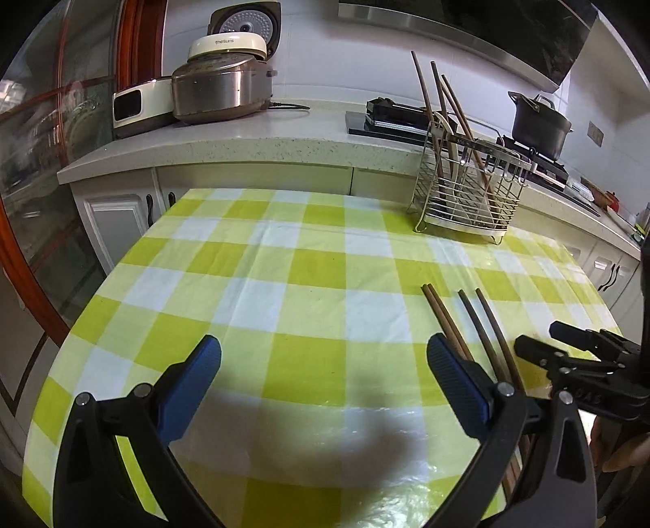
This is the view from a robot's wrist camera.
- pixel (474, 269) distance from lens: 28.3 centimeters
- farther from lens, pixel (302, 305) or pixel (375, 202): pixel (375, 202)
- farther-by pixel (283, 205) vs pixel (146, 313): 17.4 centimeters
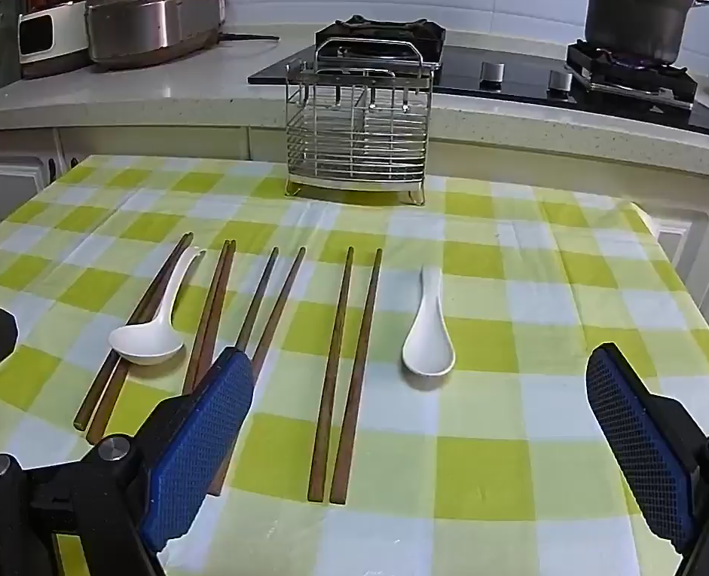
- pixel (614, 40) distance from lens: 61.5 centimeters
- farther from lens, pixel (329, 294) or pixel (682, 447): pixel (329, 294)
